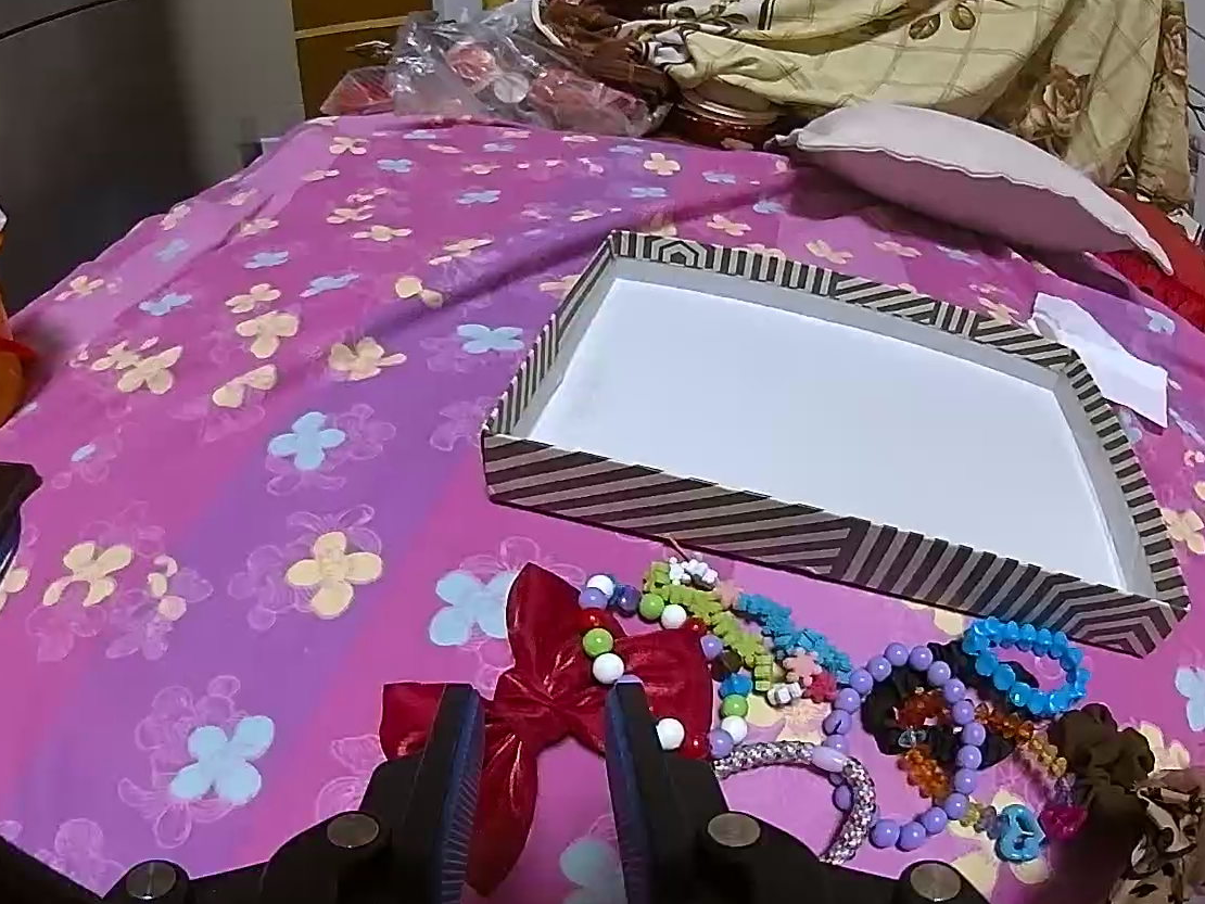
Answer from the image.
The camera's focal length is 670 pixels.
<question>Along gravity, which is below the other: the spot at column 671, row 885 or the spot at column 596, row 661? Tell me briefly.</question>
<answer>It's the spot at column 596, row 661.</answer>
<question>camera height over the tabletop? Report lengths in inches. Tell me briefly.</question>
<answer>It's 8.0 inches up.</answer>
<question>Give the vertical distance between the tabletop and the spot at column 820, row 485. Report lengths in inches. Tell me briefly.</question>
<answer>Its height is 0.0 inches.</answer>
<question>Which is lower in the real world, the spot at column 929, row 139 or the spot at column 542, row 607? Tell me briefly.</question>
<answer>The spot at column 542, row 607 is lower.</answer>
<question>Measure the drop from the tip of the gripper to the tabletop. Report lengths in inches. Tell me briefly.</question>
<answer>The tips are 3.3 inches up.</answer>
